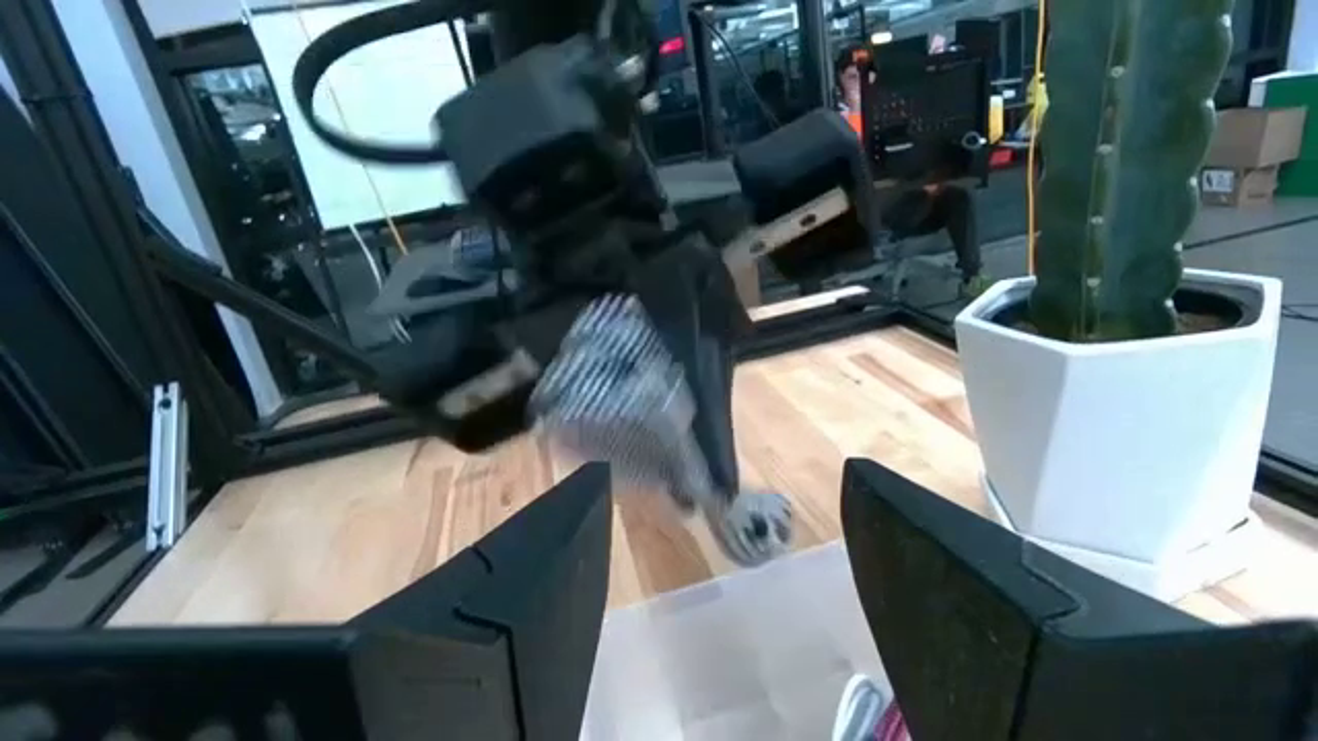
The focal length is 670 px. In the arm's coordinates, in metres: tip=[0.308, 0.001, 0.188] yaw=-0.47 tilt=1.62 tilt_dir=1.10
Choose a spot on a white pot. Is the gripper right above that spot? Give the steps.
White pot: pixel (1119, 422)
Spot straight below the gripper: below the picture
Offset right in the picture ~ 0.181 m
Offset up in the picture ~ 0.184 m
Picture right, in the arm's axes = (cos(yaw), sin(yaw)) = (cos(-0.47), sin(-0.47)) = (0.892, -0.453)
Picture up, in the arm's axes = (-sin(yaw), cos(yaw)) = (0.453, 0.892)
Move = offset right * picture right + offset up * picture up = 0.181 * (0.892, -0.453) + 0.184 * (0.453, 0.892) = (0.245, 0.082) m
Goal = tip + move = (0.308, 0.001) + (0.245, 0.082) = (0.553, 0.083) m
Distance to move = sqrt(0.245**2 + 0.082**2) = 0.258 m
Lined up (within 0.02 m)? 0.258 >= 0.02, so no
